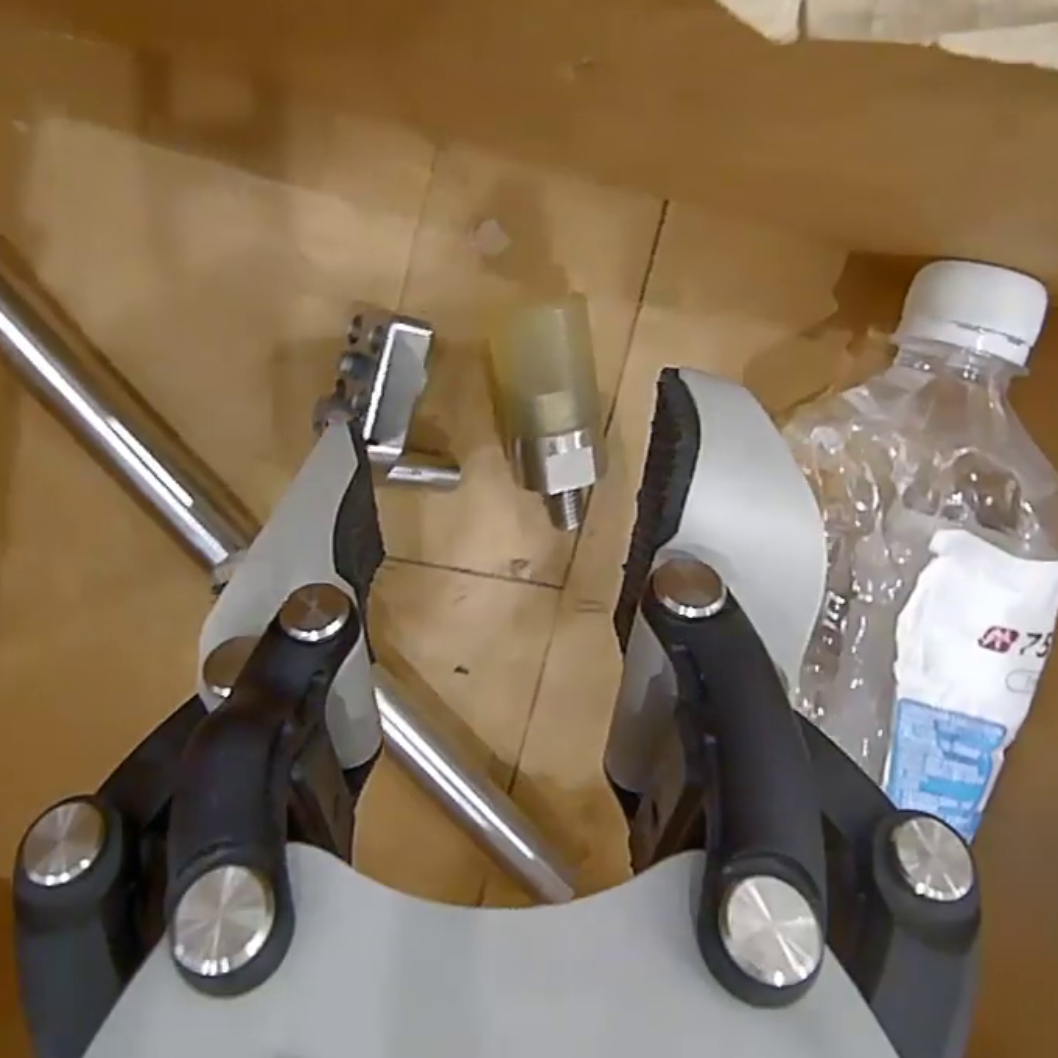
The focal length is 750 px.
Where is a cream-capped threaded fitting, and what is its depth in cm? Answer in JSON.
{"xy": [542, 391], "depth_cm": 17.6}
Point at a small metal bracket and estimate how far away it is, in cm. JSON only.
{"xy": [394, 383], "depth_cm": 16.8}
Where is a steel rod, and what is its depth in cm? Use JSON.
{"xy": [89, 391], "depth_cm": 16.8}
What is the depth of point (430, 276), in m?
0.185
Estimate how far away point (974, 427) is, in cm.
16.9
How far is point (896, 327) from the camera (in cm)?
18.4
